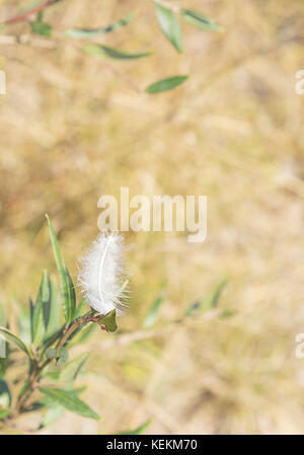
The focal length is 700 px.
1. Is the green leaf near 63,278 or the surface at 3,348 the nearer one? Answer in a sentence.
The green leaf near 63,278 is closer.
2. Check which of the surface at 40,326 and the surface at 105,242 is farther from the camera. Answer in a sentence.
The surface at 40,326 is further away.
3. Please tell me the depth of the white feather as seen from the camera. Tell me briefly.
Somewhere near 32.2 centimeters.
4. What depth would a depth sensor at the camera report for the plant stem near 49,361? Tell me briefly.
Approximately 35.9 centimeters.
5. Work out how far the plant stem near 49,361 is from the white feather near 103,274. Tell me briefly.
roughly 6.7 centimeters
6. Tell me the distance from the viewpoint to the surface at 85,264. Answer in a sentence.
The depth is 33.1 centimeters.
